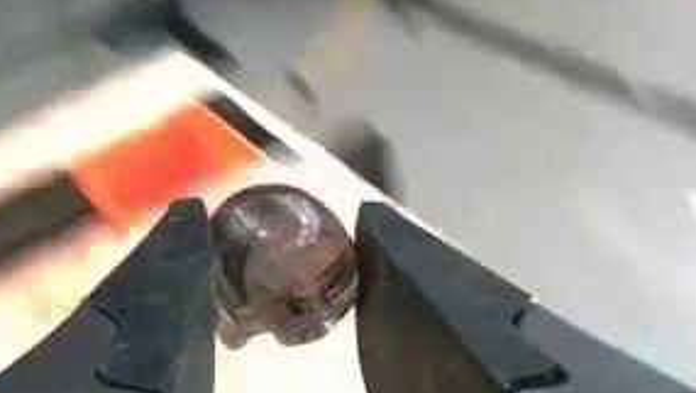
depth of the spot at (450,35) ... 2.46 meters.
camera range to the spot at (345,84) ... 2.33 meters.
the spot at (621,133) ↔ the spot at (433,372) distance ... 2.03 meters.
